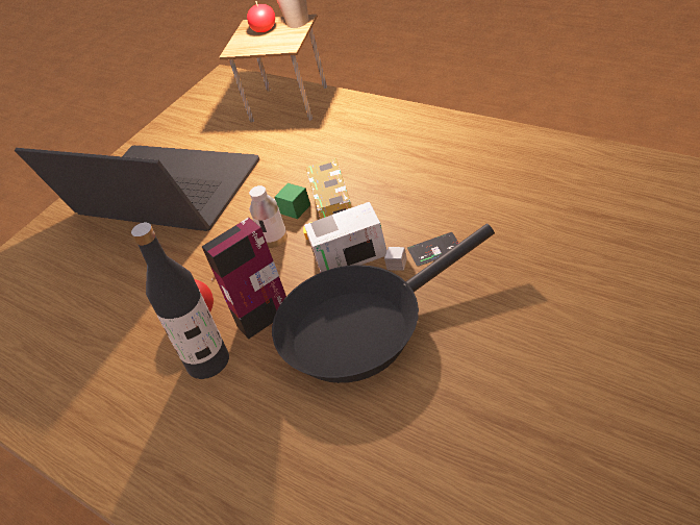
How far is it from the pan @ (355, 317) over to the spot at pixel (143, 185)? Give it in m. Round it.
0.5
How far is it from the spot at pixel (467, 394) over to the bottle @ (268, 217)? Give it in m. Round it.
0.5
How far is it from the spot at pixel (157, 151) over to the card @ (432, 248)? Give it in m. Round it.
0.7
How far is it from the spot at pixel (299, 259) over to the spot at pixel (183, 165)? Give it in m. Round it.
0.4
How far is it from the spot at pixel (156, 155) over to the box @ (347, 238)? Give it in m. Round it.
0.6
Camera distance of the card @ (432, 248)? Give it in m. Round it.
1.5
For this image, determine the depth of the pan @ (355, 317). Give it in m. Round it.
1.4
